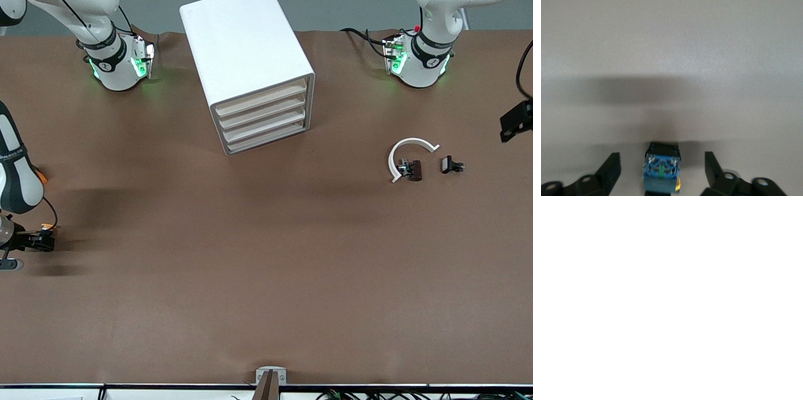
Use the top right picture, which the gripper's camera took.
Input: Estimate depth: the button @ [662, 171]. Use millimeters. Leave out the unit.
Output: 145
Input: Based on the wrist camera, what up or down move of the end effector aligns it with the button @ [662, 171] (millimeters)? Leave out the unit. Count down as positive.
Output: +6
